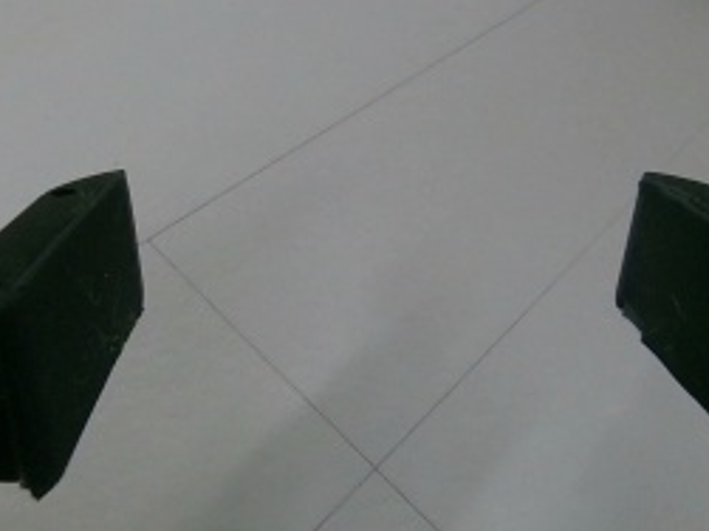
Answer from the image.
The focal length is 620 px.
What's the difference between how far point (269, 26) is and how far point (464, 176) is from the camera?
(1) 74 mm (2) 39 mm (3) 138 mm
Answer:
2
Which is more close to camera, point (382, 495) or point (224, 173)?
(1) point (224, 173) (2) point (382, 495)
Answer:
2
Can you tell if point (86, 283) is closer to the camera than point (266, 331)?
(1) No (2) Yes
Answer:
2
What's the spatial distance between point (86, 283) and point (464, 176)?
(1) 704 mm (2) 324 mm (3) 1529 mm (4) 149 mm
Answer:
4
